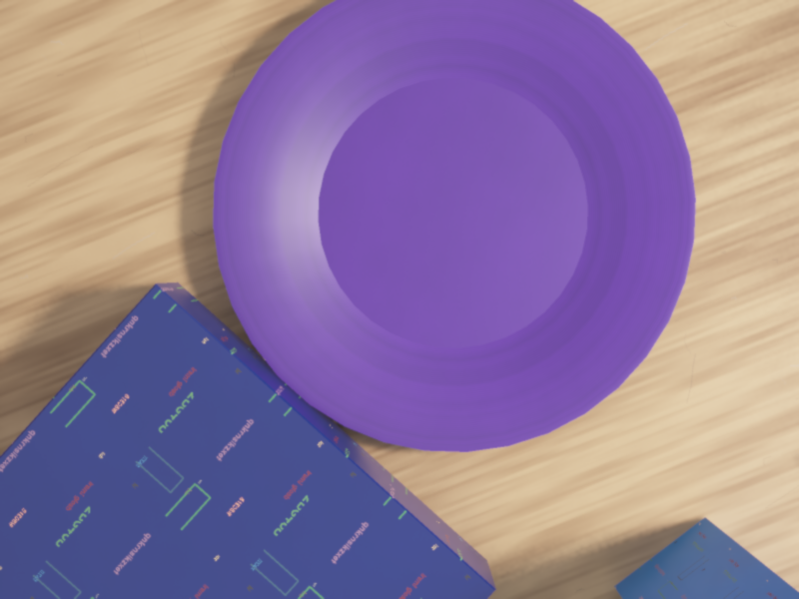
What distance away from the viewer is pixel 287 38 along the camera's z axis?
55.7 centimetres

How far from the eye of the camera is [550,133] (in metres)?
0.574

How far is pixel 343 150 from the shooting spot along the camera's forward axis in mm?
574

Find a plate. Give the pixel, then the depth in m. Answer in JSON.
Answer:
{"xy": [454, 217], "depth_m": 0.575}

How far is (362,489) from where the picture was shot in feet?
1.730

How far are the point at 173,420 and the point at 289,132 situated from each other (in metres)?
0.152

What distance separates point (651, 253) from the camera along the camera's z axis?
22.24 inches

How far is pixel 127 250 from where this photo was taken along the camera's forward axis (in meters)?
0.579

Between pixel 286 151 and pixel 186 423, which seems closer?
pixel 186 423

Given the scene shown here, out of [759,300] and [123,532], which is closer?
[123,532]

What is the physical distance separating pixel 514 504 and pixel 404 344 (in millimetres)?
99

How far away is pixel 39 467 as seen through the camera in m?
0.527

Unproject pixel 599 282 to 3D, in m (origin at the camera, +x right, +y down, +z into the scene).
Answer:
(0.100, -0.009, 0.571)

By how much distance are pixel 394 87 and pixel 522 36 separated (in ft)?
0.223

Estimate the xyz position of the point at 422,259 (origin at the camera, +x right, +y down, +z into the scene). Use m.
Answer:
(0.012, -0.020, 0.575)

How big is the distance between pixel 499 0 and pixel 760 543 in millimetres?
302

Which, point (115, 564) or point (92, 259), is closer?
point (115, 564)

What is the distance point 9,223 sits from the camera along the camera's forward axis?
579mm
